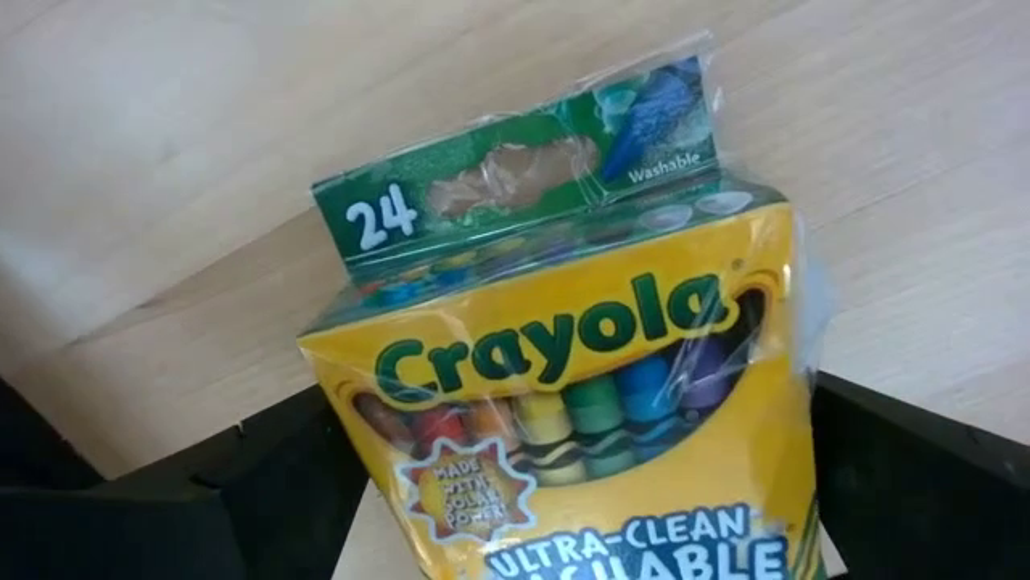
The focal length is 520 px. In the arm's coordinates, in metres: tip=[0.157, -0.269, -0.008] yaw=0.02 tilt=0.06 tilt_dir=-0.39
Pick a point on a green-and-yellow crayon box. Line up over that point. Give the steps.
Green-and-yellow crayon box: pixel (564, 405)
Spot straight below the gripper: (567, 386)
Offset right in the image ~ -0.005 m
Offset up in the image ~ 0.013 m, ignoring height (the point only appears below the landing spot because of the viewpoint)
Image right, in the arm's axes = (cos(yaw), sin(yaw)) = (cos(0.02), sin(0.02)) = (1.000, 0.020)
Image up, in the arm's axes = (-sin(yaw), cos(yaw)) = (-0.020, 1.000)
Move = offset right * image right + offset up * image up = -0.005 * (1.000, 0.020) + 0.013 * (-0.020, 1.000) = (-0.005, 0.013) m
Target = tip + move = (0.157, -0.269) + (-0.005, 0.013) = (0.152, -0.256) m
Length of the move = sqrt((-0.005)**2 + 0.013**2) = 0.014 m
Already lined up (within 0.02 m)? 0.014 < 0.02, so yes
